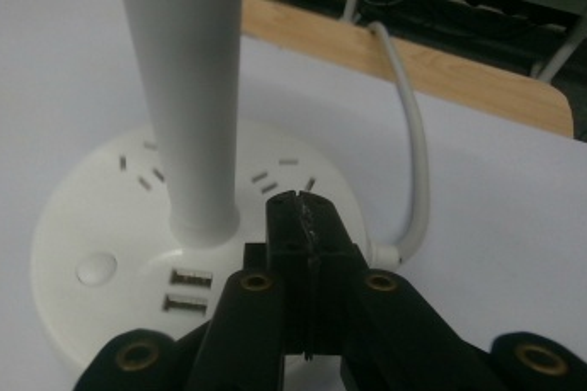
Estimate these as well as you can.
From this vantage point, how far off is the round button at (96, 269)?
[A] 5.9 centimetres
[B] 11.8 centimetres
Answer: B
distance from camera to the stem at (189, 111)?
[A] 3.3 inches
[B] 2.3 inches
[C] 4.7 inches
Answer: A
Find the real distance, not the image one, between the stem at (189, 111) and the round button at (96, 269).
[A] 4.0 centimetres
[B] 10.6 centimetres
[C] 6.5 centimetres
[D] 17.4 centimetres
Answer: C
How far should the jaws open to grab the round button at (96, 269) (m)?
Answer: 0.012 metres
